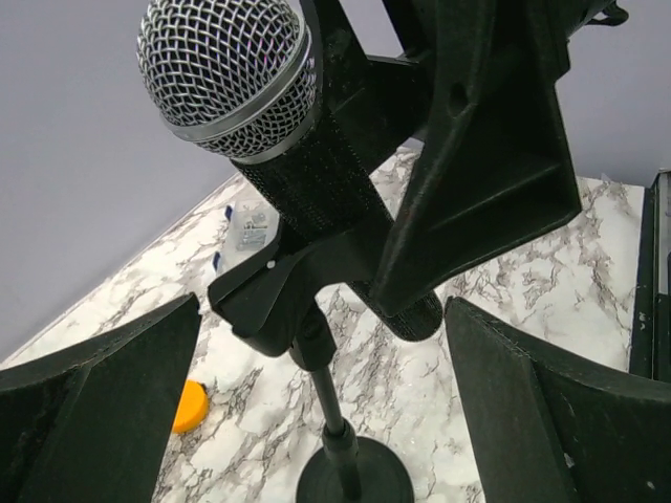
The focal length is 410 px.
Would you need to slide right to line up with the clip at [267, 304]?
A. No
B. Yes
A.
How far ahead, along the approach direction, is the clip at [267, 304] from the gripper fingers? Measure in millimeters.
7 millimeters
